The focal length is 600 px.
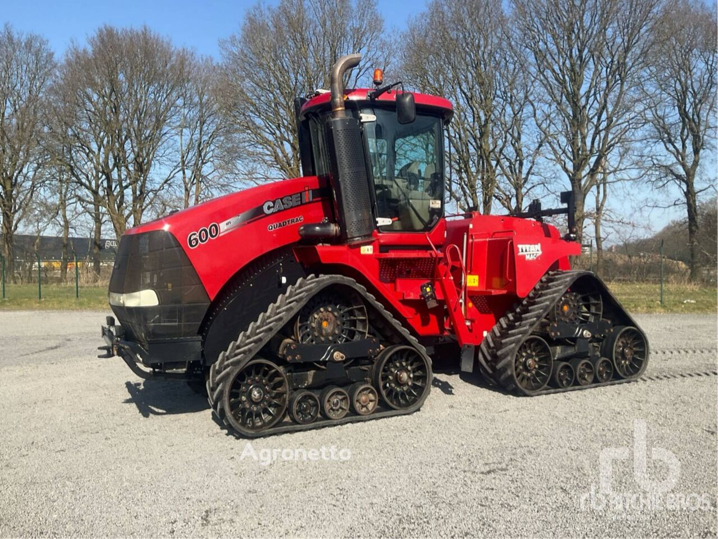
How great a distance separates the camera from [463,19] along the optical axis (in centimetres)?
2273

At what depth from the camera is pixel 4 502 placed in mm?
3766

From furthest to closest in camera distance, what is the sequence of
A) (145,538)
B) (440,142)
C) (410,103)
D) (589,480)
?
1. (440,142)
2. (410,103)
3. (589,480)
4. (145,538)

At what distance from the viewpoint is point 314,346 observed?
5.02m

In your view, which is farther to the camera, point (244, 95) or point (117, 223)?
point (117, 223)

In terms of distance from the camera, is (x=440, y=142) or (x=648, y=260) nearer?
(x=440, y=142)

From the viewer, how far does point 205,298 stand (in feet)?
16.4

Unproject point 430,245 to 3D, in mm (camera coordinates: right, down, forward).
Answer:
(723, -247, 6031)

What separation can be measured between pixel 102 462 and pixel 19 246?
30348 mm

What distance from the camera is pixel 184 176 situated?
29688 millimetres

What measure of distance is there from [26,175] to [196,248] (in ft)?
95.7

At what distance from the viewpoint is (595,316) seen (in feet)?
23.0

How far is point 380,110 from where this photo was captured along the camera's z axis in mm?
5711

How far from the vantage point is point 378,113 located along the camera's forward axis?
571cm

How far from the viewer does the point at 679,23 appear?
2338 cm

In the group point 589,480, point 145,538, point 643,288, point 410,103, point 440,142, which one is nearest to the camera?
point 145,538

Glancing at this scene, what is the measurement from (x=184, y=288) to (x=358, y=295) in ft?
4.86

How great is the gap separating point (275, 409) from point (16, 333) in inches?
383

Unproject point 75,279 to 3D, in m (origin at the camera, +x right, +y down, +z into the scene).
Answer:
(-10.84, 0.40, 22.80)

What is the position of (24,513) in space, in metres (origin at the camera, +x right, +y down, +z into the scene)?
(-2.03, 1.48, 3.62)

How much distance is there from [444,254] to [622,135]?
19660 mm

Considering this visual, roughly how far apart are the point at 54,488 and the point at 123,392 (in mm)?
2771

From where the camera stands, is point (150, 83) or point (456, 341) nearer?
point (456, 341)
